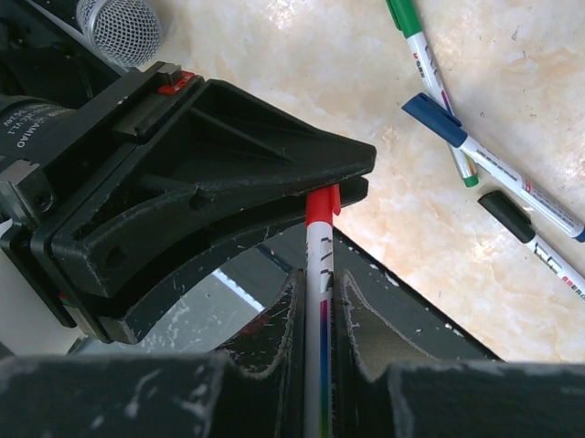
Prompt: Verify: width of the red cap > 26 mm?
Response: nope

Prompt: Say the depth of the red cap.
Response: 162 mm

